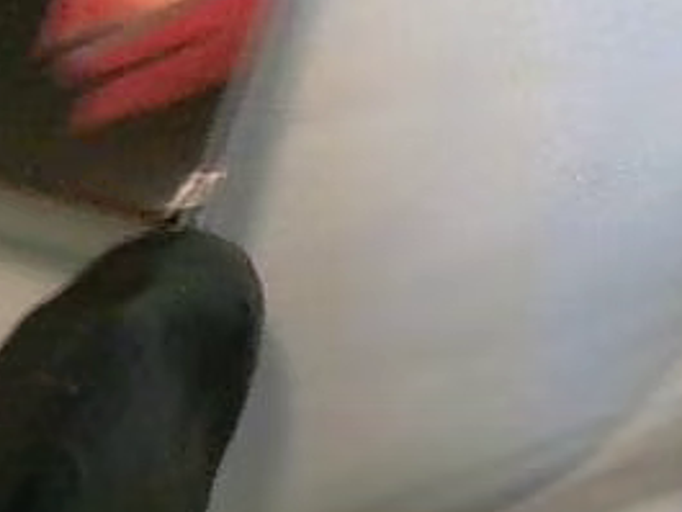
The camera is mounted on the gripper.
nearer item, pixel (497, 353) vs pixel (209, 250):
pixel (209, 250)
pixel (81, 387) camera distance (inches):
2.8
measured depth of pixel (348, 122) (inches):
4.5
